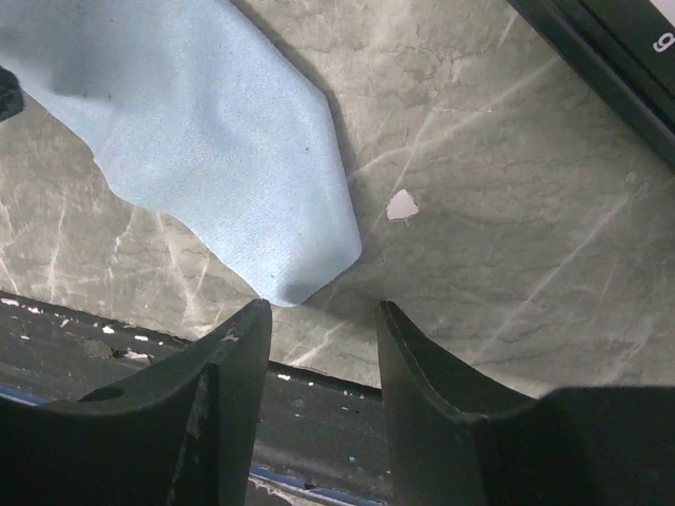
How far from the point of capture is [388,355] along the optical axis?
11.1 cm

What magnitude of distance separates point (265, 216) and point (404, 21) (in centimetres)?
6.9

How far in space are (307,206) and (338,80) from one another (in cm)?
3.7

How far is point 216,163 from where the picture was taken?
14.1 centimetres

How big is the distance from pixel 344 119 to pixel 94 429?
0.102 metres

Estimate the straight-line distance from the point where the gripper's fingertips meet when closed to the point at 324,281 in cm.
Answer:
0.9

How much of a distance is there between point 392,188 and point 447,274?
3.2 cm

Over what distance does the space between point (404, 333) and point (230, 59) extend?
87 mm

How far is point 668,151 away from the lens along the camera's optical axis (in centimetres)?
8.9

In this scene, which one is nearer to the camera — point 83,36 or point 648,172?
point 648,172

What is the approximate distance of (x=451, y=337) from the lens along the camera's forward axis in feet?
0.493

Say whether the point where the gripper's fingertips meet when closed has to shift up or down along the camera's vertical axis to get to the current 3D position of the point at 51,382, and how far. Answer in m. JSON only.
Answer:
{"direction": "down", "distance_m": 0.046}

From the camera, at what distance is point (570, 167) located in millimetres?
117

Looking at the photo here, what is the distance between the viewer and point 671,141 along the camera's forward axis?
3.46 inches

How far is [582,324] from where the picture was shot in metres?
0.136

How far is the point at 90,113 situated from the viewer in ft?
0.486

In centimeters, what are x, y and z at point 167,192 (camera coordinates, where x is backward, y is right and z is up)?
(-15.2, -5.7, 2.0)

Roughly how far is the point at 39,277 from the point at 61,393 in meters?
0.069

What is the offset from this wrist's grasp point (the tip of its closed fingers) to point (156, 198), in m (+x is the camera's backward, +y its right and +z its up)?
(-0.005, -0.056, 0.036)

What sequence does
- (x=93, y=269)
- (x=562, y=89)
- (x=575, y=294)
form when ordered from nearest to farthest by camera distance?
(x=562, y=89) < (x=575, y=294) < (x=93, y=269)

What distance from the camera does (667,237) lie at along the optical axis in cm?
11.8

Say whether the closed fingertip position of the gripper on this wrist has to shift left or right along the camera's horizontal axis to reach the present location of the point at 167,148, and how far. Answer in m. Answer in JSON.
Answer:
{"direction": "left", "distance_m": 0.049}

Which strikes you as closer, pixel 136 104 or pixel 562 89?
pixel 562 89

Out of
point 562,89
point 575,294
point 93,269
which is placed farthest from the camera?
point 93,269

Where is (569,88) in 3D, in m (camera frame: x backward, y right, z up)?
(-0.109, 0.056, 0.040)

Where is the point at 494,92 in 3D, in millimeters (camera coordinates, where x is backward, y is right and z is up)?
(-114, 39, 40)
